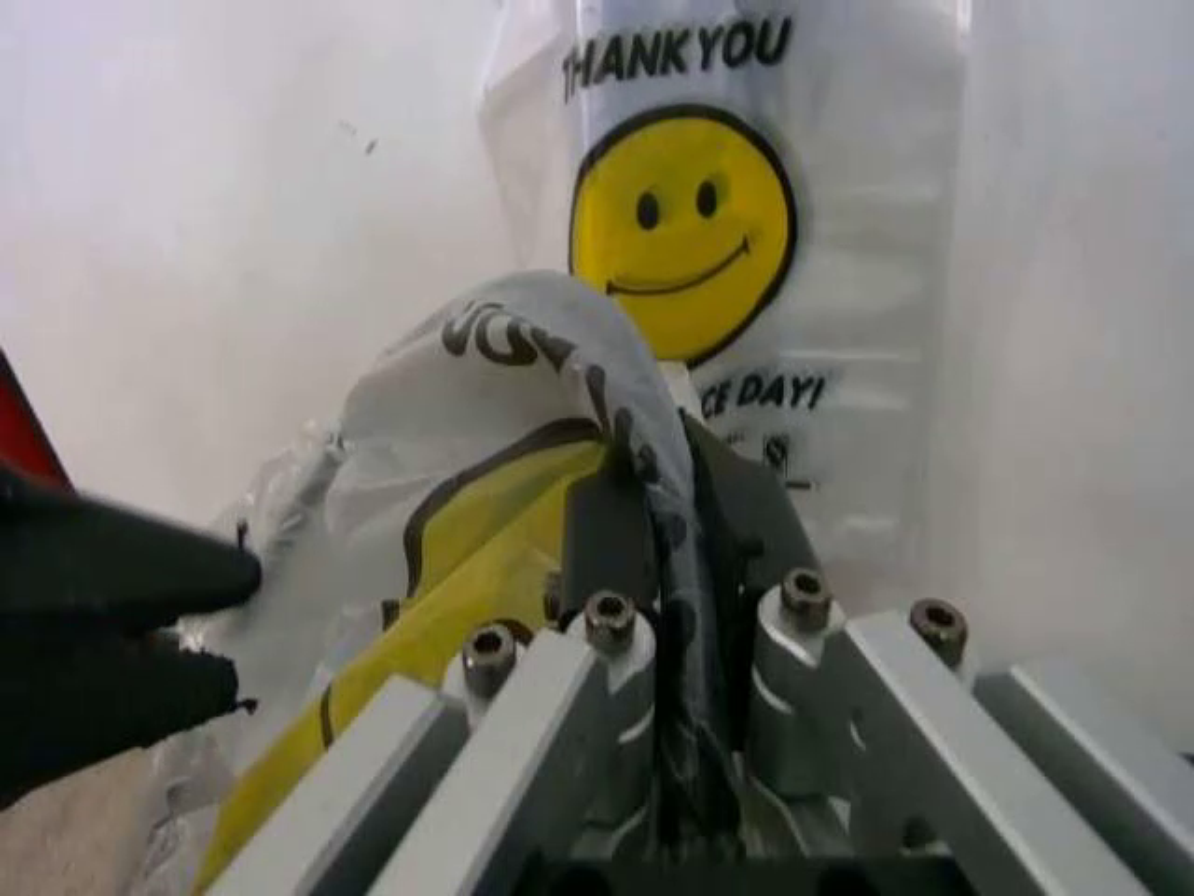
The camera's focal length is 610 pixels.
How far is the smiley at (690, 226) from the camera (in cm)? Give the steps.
True size ≈ 13.2 cm
Edge pixels: (602, 140), (766, 301)
Size in pixels = √((766 − 602)² + (301 − 140)²) = 230 px
Distance = focal length × true size / size in pixels = 610 × 13.2 / 230 = 35.0 cm
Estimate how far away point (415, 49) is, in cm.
40.7
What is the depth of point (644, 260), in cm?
34.4
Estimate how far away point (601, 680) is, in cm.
7.8
